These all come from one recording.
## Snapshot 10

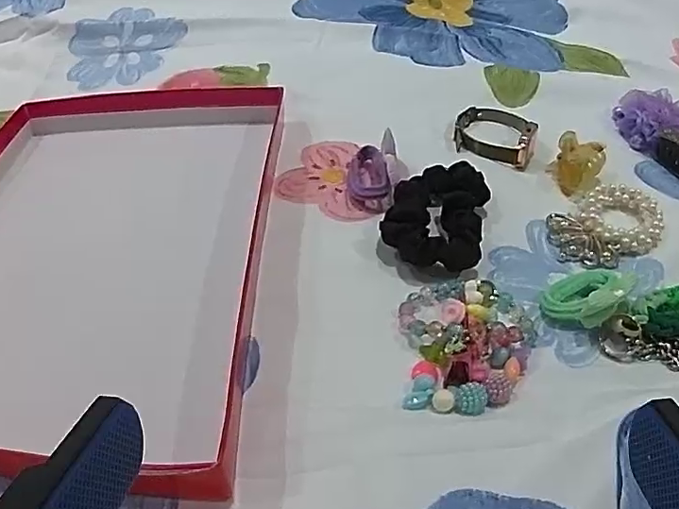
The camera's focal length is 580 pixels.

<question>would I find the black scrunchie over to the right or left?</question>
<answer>right</answer>
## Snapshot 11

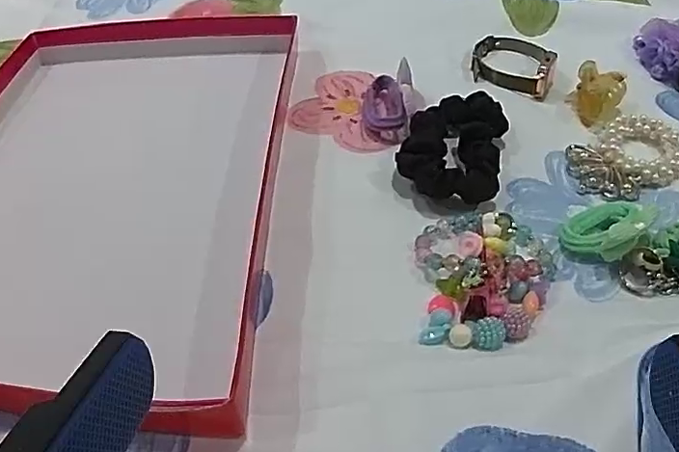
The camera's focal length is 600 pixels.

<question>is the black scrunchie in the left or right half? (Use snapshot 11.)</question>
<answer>right</answer>
